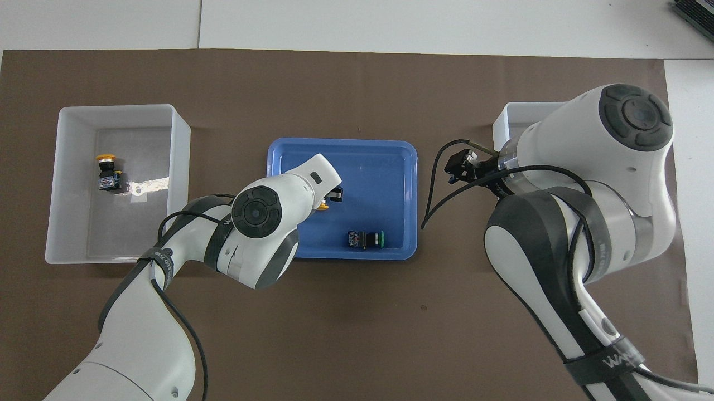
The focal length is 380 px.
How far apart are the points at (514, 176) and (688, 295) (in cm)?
71.4
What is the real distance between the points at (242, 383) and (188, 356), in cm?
46.5
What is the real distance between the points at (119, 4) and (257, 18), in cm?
34.5
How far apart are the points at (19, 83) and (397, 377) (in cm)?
112.9
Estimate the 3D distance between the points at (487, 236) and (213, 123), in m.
0.723
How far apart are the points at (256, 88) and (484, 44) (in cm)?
56.9
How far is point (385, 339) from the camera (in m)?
0.844
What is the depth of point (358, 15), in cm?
95.1
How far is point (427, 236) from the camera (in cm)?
87.0
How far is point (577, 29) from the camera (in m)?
0.952
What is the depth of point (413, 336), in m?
0.846
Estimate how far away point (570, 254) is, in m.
0.336
